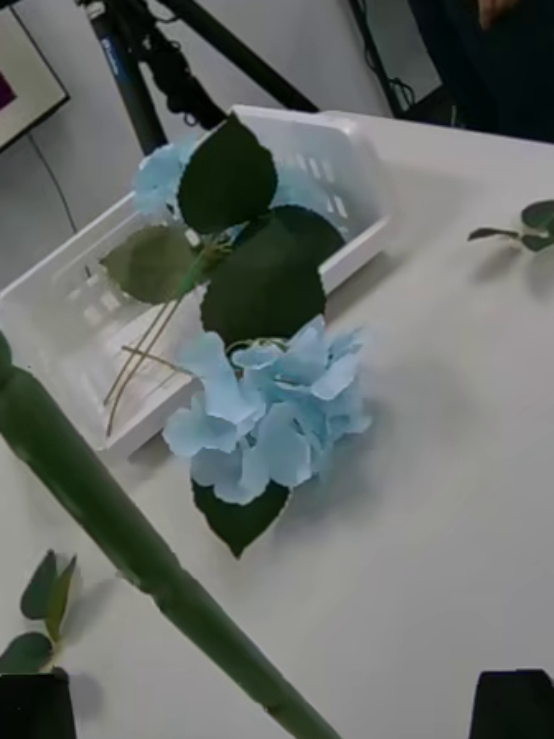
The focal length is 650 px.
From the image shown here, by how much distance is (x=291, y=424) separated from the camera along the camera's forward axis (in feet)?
1.328

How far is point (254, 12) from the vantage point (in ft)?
6.674

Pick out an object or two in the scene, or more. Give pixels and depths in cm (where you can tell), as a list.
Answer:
- rose stem (116, 533)
- translucent white ribbed tray (350, 170): 58.9 cm

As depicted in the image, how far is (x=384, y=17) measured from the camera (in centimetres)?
222.7

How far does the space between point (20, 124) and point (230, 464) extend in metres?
1.703

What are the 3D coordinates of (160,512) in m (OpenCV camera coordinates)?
(-0.091, 0.111, 0.504)

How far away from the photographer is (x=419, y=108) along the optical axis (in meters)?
2.433

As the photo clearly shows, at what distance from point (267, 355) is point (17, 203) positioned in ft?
6.014

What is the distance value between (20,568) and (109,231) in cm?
36.9

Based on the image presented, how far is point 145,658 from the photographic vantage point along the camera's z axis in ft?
1.357

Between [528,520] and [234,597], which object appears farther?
[234,597]

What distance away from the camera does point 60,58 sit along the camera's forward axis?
1849mm

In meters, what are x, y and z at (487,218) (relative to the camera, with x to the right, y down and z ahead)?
(0.185, -0.133, 0.576)

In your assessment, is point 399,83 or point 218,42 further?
point 399,83

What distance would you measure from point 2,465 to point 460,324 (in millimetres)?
477

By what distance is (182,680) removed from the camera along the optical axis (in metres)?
0.390

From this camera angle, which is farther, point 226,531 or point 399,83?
point 399,83

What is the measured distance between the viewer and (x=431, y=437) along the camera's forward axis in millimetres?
434
